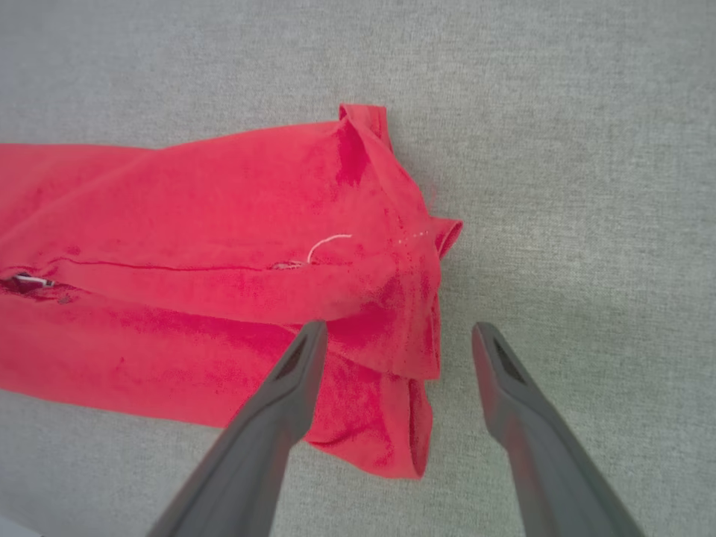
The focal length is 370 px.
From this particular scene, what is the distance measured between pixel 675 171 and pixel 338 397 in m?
0.183

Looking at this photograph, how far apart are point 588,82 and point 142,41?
27.4 cm

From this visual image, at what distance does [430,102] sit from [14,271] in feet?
0.848

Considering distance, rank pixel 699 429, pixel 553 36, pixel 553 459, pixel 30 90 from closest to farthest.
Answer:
pixel 553 459 → pixel 699 429 → pixel 553 36 → pixel 30 90

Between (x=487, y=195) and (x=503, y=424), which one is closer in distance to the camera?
(x=503, y=424)

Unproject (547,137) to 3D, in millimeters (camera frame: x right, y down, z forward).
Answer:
(89, -62, 169)

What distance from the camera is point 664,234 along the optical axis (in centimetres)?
14.7

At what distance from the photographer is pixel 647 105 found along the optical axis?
0.525 feet

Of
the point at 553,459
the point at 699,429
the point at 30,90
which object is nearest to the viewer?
the point at 553,459

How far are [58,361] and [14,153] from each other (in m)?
0.153

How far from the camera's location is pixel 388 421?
0.150 meters

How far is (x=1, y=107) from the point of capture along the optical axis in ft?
0.975

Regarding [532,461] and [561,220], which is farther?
[561,220]

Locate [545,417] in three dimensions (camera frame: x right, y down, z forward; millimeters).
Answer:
(38, 30, 68)

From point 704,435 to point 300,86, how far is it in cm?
25.6

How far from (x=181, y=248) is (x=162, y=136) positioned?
7.9cm

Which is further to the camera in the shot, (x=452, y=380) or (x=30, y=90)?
(x=30, y=90)

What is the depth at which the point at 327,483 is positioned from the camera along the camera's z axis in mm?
175

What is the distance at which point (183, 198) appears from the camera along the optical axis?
20.8 centimetres

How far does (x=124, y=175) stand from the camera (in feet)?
0.712

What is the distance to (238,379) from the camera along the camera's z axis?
191 millimetres

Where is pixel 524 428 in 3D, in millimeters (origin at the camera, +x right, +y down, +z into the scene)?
(33, 32, 68)

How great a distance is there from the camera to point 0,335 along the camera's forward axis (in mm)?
234
